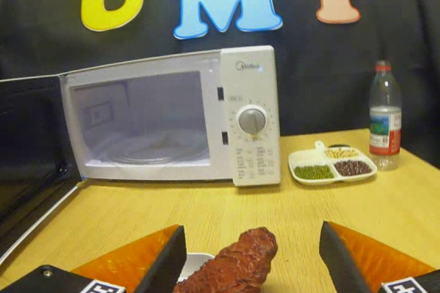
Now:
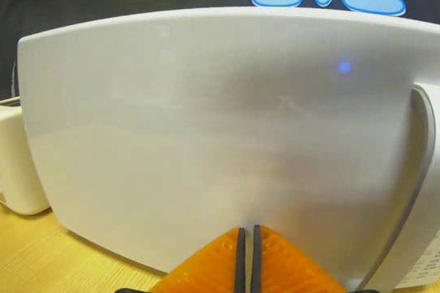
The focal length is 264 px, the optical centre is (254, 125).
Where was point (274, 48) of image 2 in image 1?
[157, 71]
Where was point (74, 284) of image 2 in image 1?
[87, 201]
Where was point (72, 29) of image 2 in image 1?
[88, 71]
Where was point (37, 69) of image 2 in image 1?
[69, 89]
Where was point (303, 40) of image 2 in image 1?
[165, 67]
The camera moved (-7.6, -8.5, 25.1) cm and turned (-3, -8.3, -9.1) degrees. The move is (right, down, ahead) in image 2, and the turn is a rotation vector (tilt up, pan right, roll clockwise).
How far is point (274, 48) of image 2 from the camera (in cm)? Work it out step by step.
Same point in image 1: (157, 71)
Lens distortion: too large to triangulate
Depth by eye ≈ 10.6 cm
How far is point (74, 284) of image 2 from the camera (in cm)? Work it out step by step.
Same point in image 1: (87, 201)
Lens distortion: too large to triangulate
Depth by eye ≈ 15.7 cm
